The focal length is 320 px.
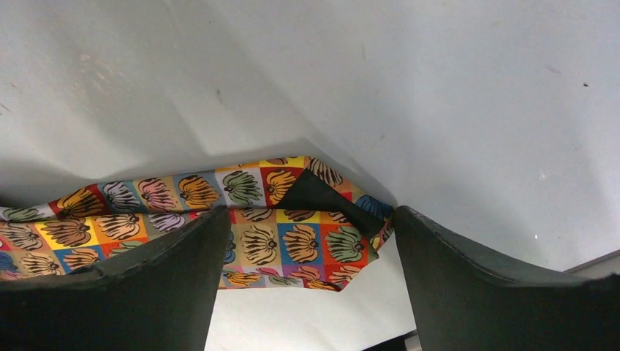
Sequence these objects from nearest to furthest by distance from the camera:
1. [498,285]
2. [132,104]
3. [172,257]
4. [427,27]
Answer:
[498,285] → [172,257] → [427,27] → [132,104]

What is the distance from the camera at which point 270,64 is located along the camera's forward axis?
4.76 inches

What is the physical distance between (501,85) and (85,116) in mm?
172

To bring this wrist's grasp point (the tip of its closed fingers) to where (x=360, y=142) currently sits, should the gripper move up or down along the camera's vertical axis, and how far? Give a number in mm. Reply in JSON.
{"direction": "up", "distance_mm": 32}

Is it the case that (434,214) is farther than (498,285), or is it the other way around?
(434,214)

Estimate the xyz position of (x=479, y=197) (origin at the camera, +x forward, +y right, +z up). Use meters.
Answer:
(0.142, 0.075, -0.010)

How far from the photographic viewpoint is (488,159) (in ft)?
0.437

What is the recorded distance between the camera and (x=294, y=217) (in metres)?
0.141

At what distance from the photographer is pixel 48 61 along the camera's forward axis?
4.95 inches

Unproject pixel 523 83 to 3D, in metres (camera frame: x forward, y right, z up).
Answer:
(0.118, 0.080, 0.035)

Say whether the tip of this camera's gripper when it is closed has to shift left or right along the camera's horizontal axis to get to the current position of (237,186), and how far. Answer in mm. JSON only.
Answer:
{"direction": "left", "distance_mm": 33}

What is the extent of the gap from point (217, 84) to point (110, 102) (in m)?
0.049

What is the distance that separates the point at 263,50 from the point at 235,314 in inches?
6.01

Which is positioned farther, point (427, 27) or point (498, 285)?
point (427, 27)

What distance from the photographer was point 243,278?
0.161 meters

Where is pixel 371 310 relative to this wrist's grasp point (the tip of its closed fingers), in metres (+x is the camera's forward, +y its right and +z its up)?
(0.032, 0.035, -0.060)

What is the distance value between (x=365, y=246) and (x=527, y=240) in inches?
3.15

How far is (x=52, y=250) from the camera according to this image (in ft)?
0.504

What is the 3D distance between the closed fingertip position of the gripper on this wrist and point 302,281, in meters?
0.035

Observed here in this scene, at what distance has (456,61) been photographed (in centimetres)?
11.6

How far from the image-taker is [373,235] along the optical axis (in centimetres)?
14.5

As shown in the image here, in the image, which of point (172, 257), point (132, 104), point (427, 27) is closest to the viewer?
point (172, 257)

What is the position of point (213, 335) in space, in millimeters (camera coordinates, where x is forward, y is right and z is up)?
(202, -64, -103)

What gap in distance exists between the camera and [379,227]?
144mm

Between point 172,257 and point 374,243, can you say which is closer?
point 172,257

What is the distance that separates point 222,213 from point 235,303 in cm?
7.6

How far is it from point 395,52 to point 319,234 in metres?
0.082
